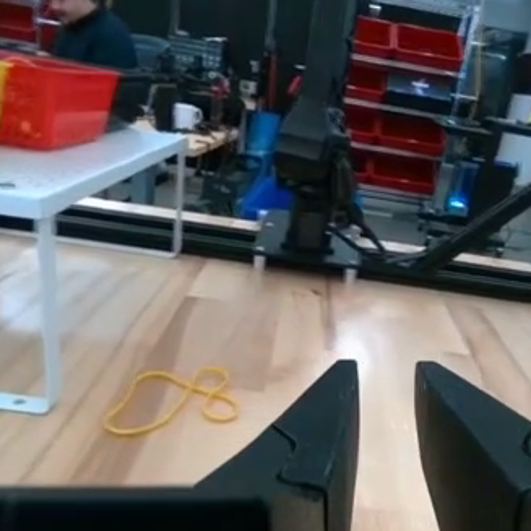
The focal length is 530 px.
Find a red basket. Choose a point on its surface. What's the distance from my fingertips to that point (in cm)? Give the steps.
Where the fingertips would meet: at (389, 389), depth ≈ 11.0 cm
Red basket: at (427, 47), depth ≈ 369.2 cm
Forward = object depth - fingertip depth = 369.2 - 11.0 = 358.2 cm
Right of the fingertips ≈ 60.6 cm
Down from the fingertips ≈ -177.5 cm
Total distance = √(forward² + right² + down²) = √(358.2² + 60.6² + (-177.5)²) = 404.3 cm
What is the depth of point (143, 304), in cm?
48.5
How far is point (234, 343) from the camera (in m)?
0.45
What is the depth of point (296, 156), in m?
0.57
